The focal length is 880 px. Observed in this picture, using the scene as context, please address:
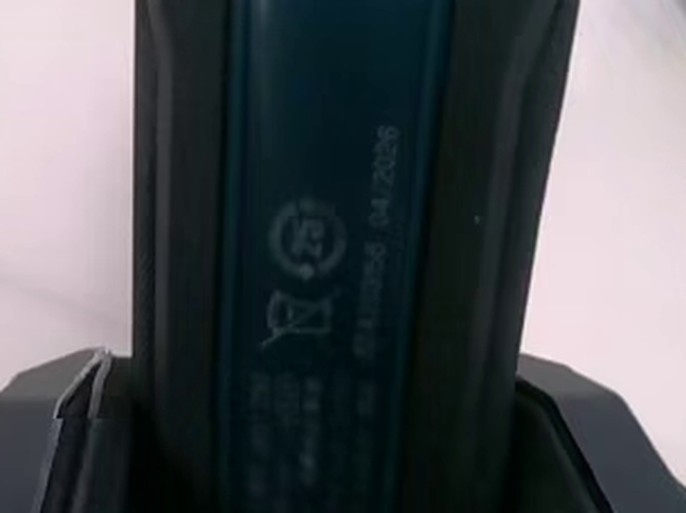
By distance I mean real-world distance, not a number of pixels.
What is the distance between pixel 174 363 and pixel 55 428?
0.01 m

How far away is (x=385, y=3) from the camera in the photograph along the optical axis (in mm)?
64

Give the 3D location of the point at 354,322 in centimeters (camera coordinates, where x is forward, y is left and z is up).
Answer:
(6.6, -0.1, -0.5)

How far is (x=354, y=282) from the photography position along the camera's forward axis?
2.58 inches

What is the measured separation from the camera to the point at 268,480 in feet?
0.22

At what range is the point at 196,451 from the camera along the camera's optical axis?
69mm

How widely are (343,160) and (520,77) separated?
0.01m

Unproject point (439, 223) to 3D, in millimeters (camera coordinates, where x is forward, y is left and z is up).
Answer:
(66, -7, 2)

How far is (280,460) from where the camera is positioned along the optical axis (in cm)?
6.8

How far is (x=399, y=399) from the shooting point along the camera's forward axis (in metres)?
0.07

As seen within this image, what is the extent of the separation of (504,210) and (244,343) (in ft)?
0.07

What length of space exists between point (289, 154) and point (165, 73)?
0.038ft

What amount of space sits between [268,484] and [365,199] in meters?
0.02

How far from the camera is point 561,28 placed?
0.07 meters

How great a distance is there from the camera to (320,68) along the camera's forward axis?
6.4 centimetres

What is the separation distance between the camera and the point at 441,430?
0.07m

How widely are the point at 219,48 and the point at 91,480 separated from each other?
0.03 meters

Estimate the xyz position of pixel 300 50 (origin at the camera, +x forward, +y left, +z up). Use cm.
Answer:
(6.4, 0.3, 1.5)
